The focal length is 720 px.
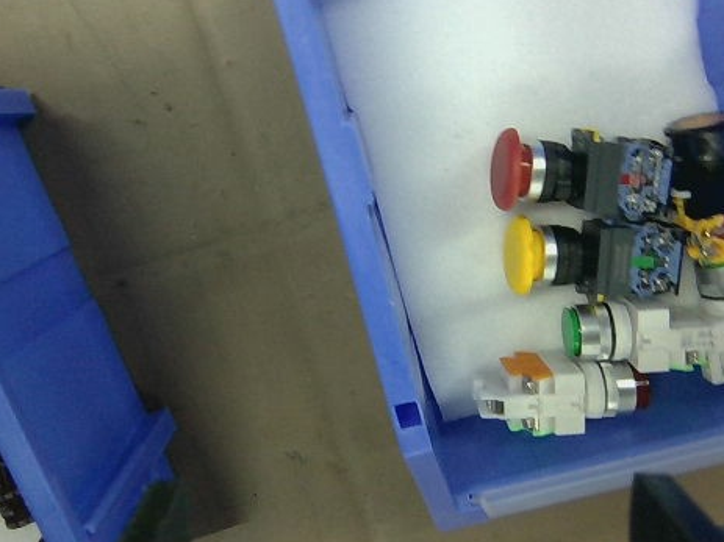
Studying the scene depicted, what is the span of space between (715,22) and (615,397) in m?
0.177

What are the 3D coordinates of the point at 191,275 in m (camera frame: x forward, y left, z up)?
(0.386, 0.091, -0.002)

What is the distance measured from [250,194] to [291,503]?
0.178 m

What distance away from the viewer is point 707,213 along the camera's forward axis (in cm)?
31.9

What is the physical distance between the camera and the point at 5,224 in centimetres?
30.2

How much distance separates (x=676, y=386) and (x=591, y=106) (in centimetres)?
14.4

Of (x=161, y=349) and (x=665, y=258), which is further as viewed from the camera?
(x=161, y=349)

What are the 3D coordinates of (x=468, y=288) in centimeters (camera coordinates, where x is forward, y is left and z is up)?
(37.0, -5.4, -0.9)

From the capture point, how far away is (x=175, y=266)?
15.13 inches

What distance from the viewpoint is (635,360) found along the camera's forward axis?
0.340 meters

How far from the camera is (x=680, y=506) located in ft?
0.434

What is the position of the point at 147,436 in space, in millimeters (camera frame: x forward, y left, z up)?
(351, 103, -79)

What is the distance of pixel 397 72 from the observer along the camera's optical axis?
34.5cm

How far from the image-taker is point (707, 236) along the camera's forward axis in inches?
12.65

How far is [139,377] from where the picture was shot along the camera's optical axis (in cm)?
40.0

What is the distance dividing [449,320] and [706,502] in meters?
0.177

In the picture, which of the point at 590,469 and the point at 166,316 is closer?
the point at 590,469

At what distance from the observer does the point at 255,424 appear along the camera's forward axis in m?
0.406

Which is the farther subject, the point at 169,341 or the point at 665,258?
the point at 169,341

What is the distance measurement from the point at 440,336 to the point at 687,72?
0.177 meters

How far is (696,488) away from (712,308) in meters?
0.120
